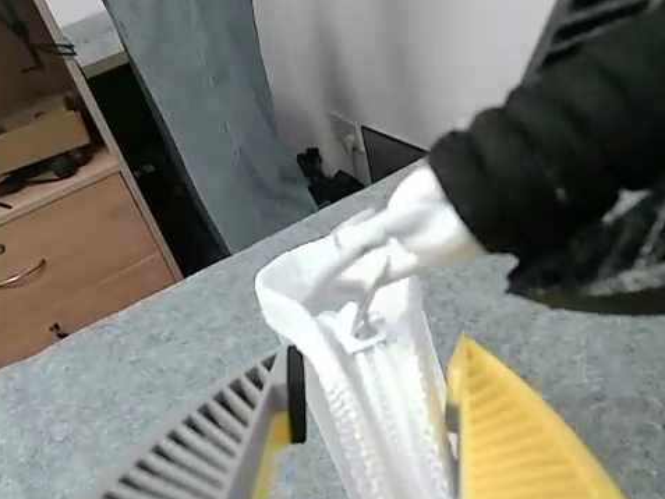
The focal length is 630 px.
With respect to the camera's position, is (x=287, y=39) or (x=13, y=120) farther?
(x=287, y=39)

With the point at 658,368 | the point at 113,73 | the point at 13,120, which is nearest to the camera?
the point at 658,368

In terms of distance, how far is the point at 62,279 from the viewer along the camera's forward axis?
1211 millimetres

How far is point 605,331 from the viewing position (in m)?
0.41

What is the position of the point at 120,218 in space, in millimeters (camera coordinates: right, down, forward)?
(-406, -60, 1212)

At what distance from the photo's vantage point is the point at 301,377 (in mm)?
111

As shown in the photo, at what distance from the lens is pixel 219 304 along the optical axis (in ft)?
1.75

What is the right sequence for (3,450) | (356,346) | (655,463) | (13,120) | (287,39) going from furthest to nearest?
(287,39) > (13,120) > (3,450) > (655,463) > (356,346)

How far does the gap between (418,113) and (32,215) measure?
0.76 m

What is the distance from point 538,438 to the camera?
0.10 m

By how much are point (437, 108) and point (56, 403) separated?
0.92 metres

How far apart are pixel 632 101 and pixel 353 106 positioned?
143.7 cm

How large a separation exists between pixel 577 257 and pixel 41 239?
4.043 feet

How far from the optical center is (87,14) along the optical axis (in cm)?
168.4

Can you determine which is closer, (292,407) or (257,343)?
(292,407)

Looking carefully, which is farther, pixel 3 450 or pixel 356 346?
pixel 3 450

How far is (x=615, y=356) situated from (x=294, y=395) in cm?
33.5

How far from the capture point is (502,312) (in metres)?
0.44

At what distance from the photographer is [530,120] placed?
0.239 ft

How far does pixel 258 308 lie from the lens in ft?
1.69

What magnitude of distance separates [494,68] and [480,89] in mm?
53

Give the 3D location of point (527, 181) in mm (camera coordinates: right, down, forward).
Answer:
(22, -8, 72)

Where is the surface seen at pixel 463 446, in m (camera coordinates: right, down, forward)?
(0.020, 0.031, 0.099)
